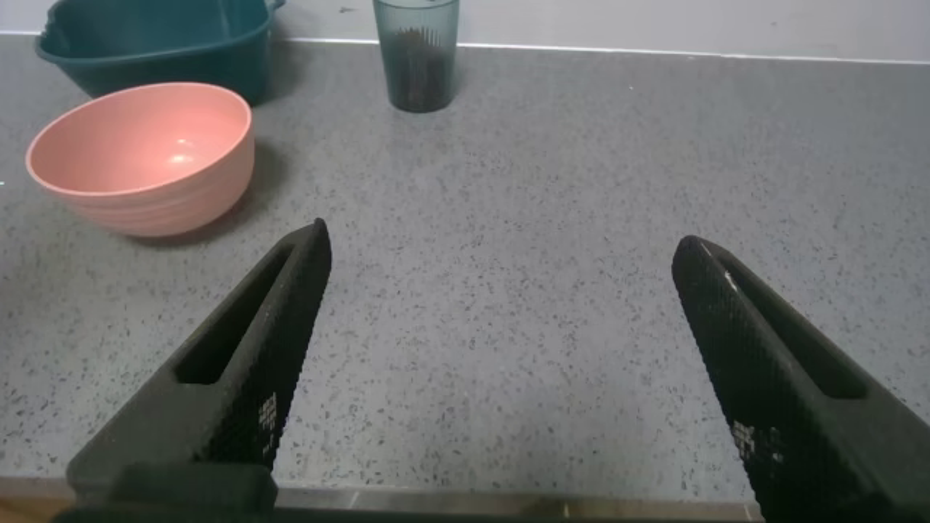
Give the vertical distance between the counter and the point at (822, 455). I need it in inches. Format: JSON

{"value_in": 7.4}

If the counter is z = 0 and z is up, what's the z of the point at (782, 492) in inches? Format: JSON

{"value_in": 6.9}

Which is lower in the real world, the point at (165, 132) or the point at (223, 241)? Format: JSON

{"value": "point at (223, 241)"}

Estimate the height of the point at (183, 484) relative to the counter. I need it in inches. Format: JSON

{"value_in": 7.6}

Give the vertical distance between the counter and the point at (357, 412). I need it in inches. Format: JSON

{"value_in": 0.0}

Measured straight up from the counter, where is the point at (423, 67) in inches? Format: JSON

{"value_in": 2.0}

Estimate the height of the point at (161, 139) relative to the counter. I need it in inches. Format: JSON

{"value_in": 1.3}

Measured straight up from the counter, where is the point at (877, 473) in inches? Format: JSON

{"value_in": 7.6}

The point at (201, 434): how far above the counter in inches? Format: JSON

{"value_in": 7.5}

